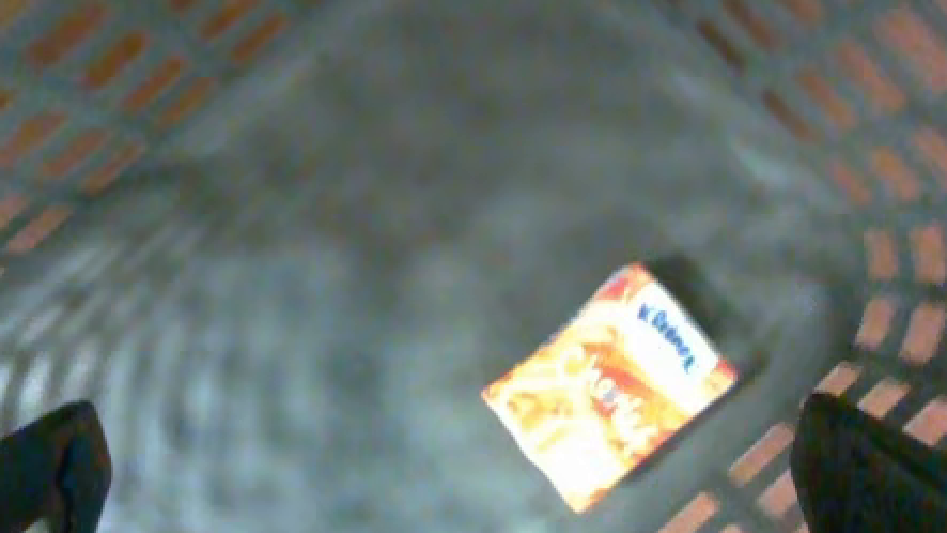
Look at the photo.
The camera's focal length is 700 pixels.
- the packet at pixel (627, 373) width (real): 52 mm.
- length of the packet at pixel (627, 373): 76 mm.
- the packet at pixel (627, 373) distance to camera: 240 mm.
